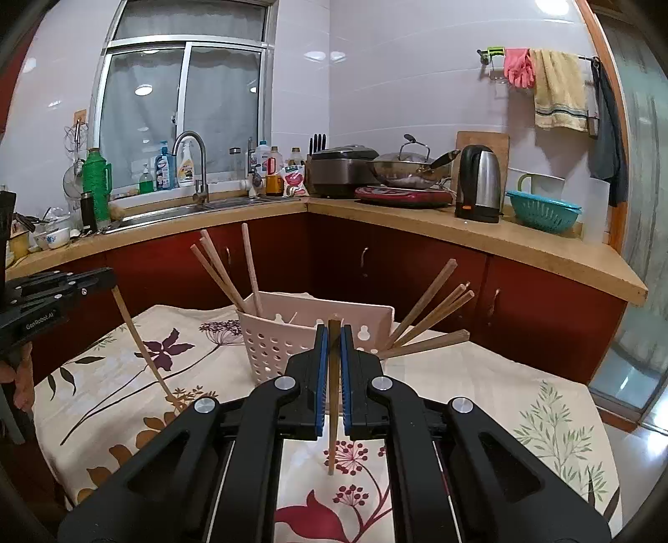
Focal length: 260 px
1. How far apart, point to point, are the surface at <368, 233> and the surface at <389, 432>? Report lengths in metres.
0.763 metres.
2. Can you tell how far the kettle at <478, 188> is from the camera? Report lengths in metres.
0.632 metres.
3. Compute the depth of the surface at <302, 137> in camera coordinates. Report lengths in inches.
59.6 inches.
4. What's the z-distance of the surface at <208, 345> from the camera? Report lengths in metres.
0.444 metres.
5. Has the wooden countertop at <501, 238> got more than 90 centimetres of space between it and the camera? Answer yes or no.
No.
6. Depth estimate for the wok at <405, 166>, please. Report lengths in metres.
0.858 metres.
